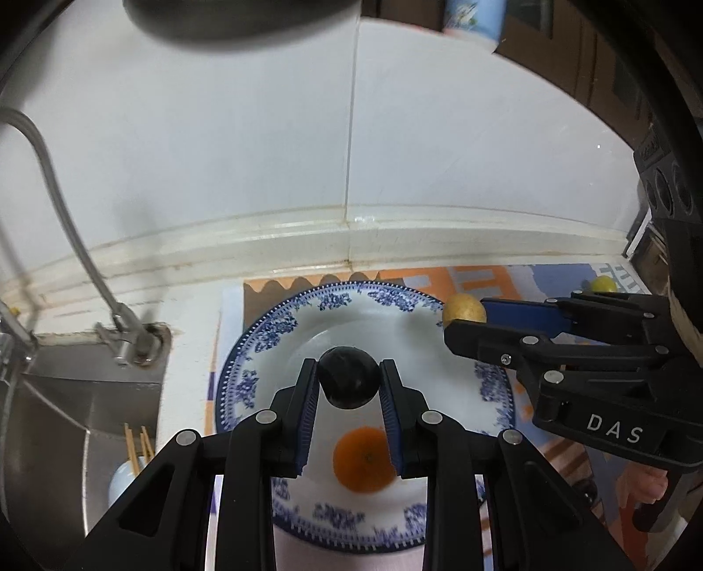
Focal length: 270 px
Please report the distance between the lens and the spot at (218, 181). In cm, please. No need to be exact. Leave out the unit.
21
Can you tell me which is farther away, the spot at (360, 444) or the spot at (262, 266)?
spot at (262, 266)
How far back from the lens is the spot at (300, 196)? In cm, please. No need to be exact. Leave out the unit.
24
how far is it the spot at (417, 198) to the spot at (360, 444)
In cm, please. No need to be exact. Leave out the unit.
23
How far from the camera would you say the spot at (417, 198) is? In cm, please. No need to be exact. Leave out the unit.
26
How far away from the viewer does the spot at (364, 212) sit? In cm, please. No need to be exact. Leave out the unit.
26
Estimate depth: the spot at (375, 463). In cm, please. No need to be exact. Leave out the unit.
12
